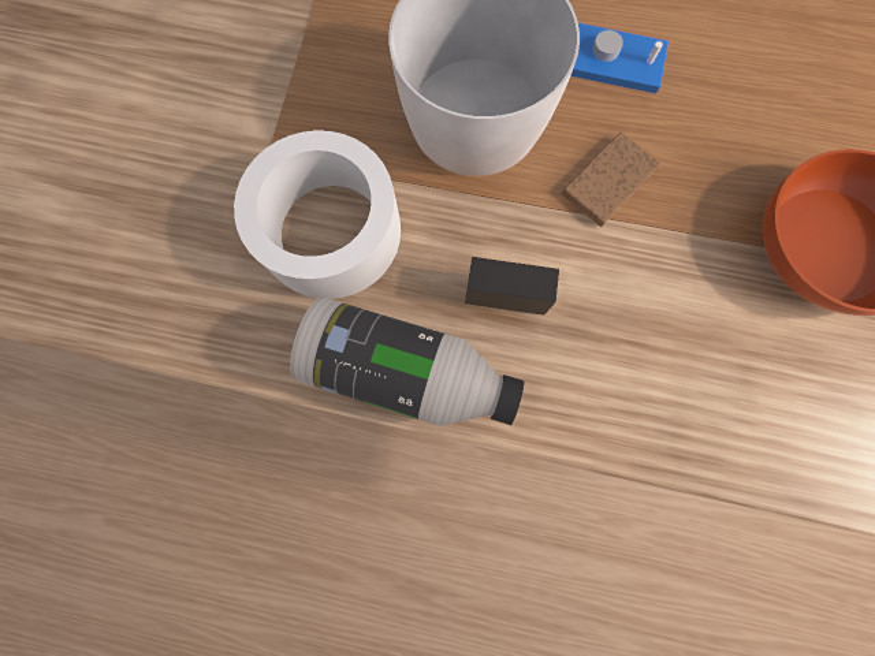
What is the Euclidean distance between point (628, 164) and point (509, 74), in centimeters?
12
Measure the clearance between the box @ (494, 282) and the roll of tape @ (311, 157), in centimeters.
6
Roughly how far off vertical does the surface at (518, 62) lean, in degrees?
11
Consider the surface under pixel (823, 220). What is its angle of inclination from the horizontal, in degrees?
0
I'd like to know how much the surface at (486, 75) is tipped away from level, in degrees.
0
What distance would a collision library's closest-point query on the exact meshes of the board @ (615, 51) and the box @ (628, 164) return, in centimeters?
5
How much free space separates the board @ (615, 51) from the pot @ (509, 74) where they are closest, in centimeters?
3
